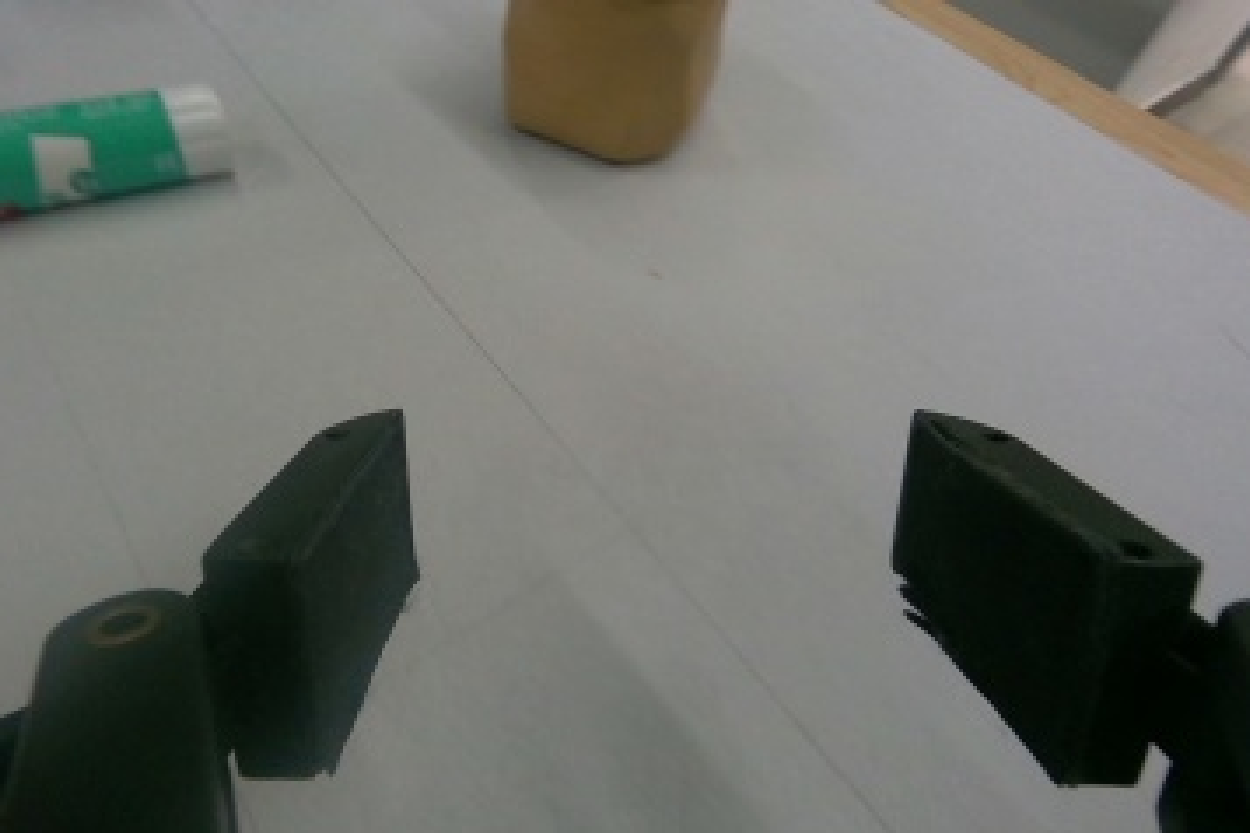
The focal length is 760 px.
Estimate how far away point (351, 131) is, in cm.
25.7
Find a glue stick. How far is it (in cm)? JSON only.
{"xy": [36, 159], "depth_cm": 19.8}
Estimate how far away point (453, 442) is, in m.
0.184
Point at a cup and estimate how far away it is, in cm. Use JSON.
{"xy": [610, 71], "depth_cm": 23.7}
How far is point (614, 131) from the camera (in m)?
0.252
